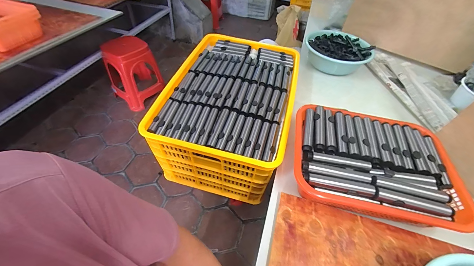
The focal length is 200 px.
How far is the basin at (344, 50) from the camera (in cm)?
96.2
